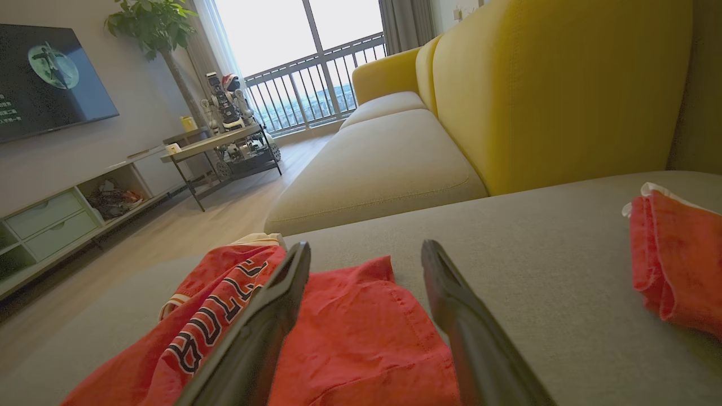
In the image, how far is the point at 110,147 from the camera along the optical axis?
212.3 centimetres

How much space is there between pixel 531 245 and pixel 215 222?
1765 mm

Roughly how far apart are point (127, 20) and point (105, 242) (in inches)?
77.36

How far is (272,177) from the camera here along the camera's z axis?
7.393ft

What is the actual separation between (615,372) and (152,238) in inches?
87.01

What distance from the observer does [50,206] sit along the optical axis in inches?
60.94

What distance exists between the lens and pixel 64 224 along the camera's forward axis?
5.231ft

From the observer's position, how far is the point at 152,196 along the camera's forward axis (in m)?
2.10

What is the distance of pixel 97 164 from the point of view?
201.0 cm

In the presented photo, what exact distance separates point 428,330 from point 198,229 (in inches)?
70.80

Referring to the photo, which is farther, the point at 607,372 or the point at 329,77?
the point at 329,77

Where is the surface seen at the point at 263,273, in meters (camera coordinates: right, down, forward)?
(-0.112, 0.084, 0.323)

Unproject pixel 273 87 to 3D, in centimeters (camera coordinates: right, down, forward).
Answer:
(-102.3, -132.5, 326.6)

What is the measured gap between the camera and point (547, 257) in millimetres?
276

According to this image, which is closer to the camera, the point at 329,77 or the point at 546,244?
the point at 546,244

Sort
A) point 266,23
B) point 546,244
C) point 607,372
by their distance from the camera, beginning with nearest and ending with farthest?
point 607,372 < point 546,244 < point 266,23

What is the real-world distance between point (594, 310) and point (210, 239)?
5.283 ft

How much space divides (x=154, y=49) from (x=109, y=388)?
329.0 centimetres

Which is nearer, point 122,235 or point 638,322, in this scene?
point 638,322

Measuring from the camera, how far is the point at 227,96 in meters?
2.46

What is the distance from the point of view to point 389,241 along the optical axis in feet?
1.24

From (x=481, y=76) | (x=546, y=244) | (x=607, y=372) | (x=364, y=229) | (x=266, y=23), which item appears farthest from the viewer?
(x=266, y=23)

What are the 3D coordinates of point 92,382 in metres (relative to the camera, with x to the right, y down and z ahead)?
(-0.229, 0.156, 0.223)
